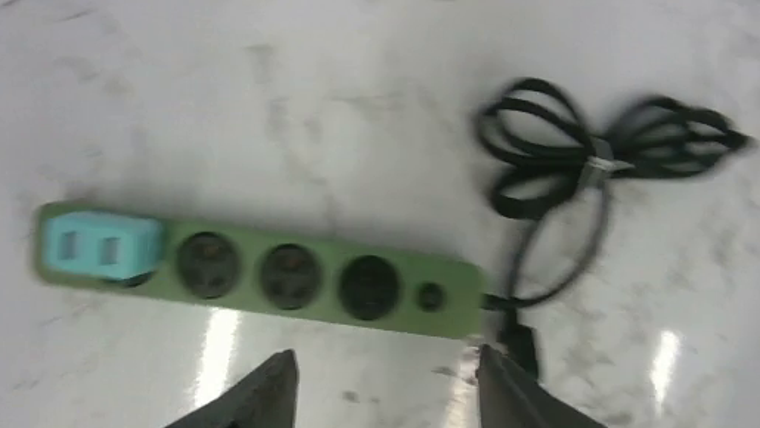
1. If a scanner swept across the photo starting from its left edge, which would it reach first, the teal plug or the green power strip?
The teal plug.
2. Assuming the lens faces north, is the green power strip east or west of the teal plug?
East.
